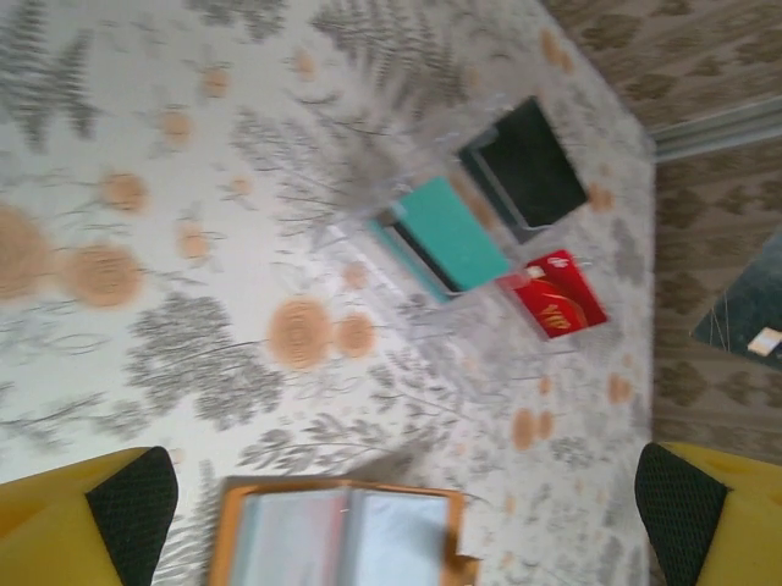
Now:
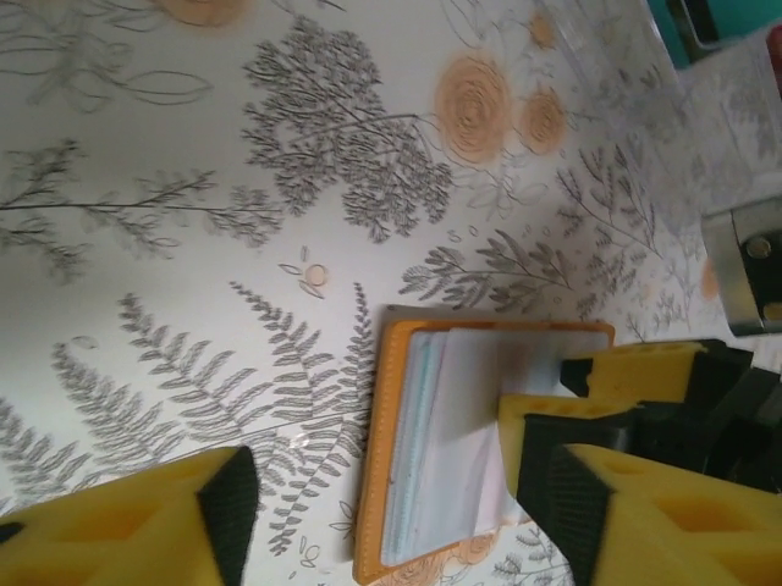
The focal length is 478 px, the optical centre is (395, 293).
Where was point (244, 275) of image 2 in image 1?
hidden
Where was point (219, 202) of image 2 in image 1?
[104, 412]
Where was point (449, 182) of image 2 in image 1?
[282, 383]
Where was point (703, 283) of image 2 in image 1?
[515, 438]
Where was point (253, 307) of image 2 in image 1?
hidden
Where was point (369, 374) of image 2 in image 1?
[212, 529]
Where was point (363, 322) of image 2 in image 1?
[209, 489]
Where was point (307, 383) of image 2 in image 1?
hidden
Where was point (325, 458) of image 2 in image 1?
out of view
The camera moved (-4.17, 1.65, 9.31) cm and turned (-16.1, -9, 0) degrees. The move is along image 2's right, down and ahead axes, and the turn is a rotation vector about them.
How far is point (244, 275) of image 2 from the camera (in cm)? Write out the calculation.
In image 1: hidden, so can't triangulate
Depth ≈ 14.5 cm
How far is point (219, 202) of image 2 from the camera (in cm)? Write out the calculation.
In image 1: (104, 412)
Lens distortion: small
Without the rotation = (104, 412) rotated by (16.1, 9, 0) degrees = (205, 271)
Parallax in y = 271 − 202 = 69 px
Pixels from centre = 271 − 293 = -22 px
Depth = (focal length × move down − pixels from centre × move ahead) / parallax = (478 × 1.65 − (-22) × 9.31) / 69 = (788.7 − (-204.82)) / 69 = 993.52 / 69 = 14.4 cm
